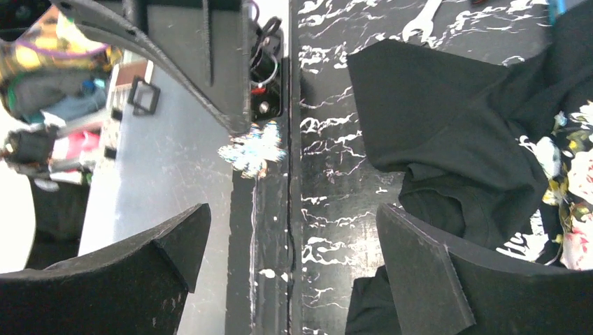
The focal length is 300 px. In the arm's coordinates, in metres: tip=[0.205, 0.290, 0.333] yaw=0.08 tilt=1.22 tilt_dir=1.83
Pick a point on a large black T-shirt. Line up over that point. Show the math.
Large black T-shirt: pixel (447, 133)
Spot straight below the gripper: (391, 244)
Error right in the picture ≈ 0.093 m
Error up in the picture ≈ 0.145 m
Picture right, in the arm's axes = (cos(yaw), sin(yaw)) = (cos(0.08), sin(0.08)) = (0.997, 0.080)
Picture up, in the arm's axes = (-sin(yaw), cos(yaw)) = (-0.080, 0.997)
Move = error right × picture right + error up × picture up = 0.093 × (0.997, 0.080) + 0.145 × (-0.080, 0.997) = (0.081, 0.152) m
New position = tip + move = (0.205, 0.290) + (0.081, 0.152) = (0.286, 0.442) m
Length of the move = √(0.081² + 0.152²) = 0.172 m
Lined up before moving (within 0.02 m)? 0.172 ≥ 0.02, so no
